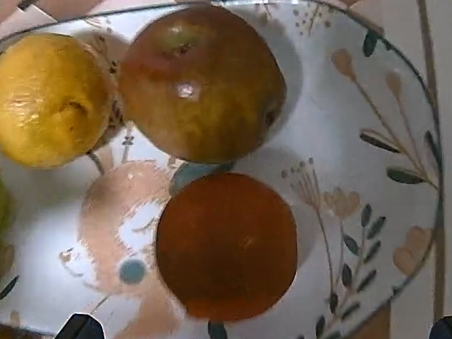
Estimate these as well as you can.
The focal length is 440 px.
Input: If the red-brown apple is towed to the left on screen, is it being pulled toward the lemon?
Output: Yes
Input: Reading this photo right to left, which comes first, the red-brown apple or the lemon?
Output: The red-brown apple
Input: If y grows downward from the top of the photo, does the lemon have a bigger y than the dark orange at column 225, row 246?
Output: No
